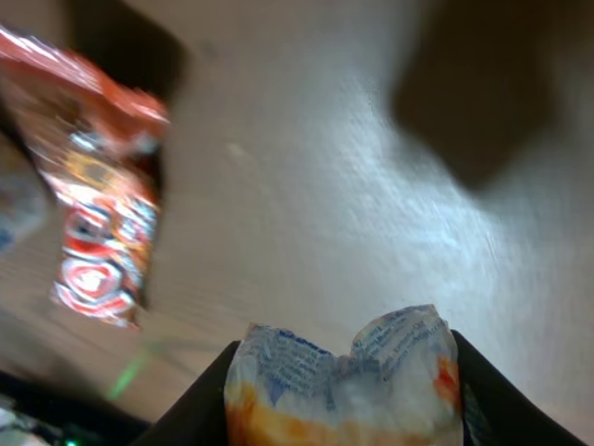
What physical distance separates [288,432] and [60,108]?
125 mm

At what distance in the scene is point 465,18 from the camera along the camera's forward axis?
0.096 m

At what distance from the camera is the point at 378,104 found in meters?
0.119

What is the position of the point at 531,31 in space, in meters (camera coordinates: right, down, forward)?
(0.055, -0.045, 0.091)

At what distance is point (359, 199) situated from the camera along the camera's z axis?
0.143 m

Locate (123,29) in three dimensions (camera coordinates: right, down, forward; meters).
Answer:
(-0.057, -0.064, 0.141)

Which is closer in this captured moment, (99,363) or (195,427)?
(195,427)

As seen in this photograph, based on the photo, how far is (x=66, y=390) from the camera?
0.452 meters

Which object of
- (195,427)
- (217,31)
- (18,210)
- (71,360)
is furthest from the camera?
(71,360)

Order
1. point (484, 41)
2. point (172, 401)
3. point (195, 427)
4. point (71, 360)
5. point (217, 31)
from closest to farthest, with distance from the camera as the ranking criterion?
point (195, 427) < point (484, 41) < point (217, 31) < point (172, 401) < point (71, 360)

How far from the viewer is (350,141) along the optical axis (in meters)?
0.130

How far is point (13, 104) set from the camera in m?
0.141

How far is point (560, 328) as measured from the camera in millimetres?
140

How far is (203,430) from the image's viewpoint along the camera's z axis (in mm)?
62

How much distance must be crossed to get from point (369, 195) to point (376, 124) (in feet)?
0.087

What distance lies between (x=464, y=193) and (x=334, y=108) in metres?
0.048

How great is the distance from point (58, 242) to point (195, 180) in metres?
0.128

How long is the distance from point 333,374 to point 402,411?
1.4 cm

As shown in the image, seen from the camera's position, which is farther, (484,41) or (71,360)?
(71,360)

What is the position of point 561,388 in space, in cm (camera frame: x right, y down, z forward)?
(10.8, 6.8, 15.7)

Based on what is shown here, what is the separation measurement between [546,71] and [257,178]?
9.9 cm

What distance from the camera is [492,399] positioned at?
0.211 feet

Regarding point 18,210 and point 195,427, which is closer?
point 195,427
